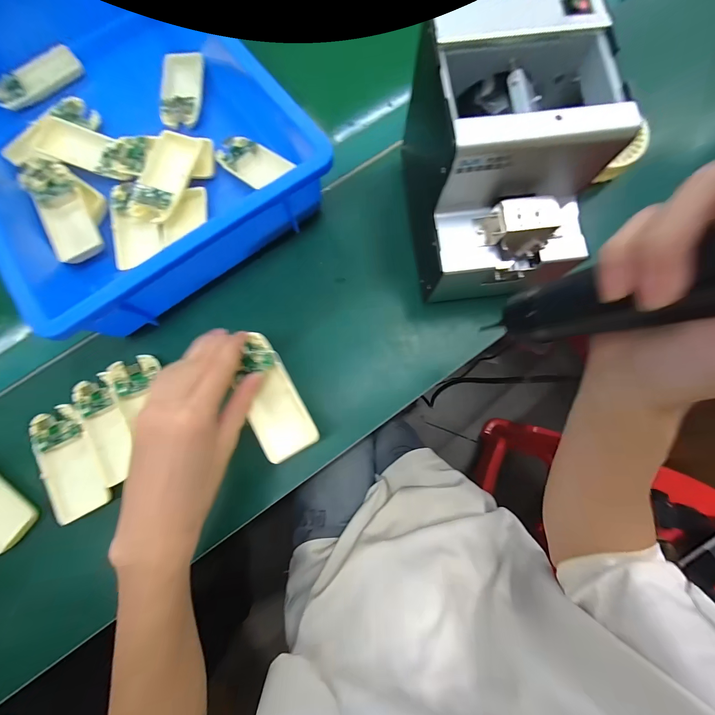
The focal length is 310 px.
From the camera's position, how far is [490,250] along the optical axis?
26.0 centimetres

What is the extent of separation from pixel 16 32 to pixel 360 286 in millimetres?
563

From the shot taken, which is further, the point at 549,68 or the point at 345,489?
the point at 345,489

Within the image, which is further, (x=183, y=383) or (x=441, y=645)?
(x=441, y=645)

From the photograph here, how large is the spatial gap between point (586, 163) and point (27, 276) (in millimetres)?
472

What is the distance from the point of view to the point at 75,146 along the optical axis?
354 mm

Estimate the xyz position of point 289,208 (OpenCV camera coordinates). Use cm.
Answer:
(-6.7, -14.7, 30.9)

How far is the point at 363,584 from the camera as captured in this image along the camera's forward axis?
0.351 metres

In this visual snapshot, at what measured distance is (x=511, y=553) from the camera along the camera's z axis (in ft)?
1.255

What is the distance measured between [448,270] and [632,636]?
0.960 ft

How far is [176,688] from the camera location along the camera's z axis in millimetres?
237

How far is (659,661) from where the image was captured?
0.200m

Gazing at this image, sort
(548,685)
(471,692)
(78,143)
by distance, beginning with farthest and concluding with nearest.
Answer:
(78,143) > (471,692) > (548,685)

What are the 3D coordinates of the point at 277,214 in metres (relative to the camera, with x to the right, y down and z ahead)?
(-0.078, -0.139, 0.306)

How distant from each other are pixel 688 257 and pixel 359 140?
382 millimetres

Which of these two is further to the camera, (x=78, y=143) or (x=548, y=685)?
(x=78, y=143)

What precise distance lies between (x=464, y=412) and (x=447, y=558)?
726 millimetres

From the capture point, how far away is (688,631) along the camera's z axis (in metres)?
0.206

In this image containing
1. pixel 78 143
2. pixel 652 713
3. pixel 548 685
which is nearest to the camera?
pixel 652 713

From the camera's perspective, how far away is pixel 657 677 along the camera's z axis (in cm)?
19.5

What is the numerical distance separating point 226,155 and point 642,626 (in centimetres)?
55.9

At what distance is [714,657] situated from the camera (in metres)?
0.189

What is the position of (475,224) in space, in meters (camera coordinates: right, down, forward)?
(0.098, -0.110, 0.260)
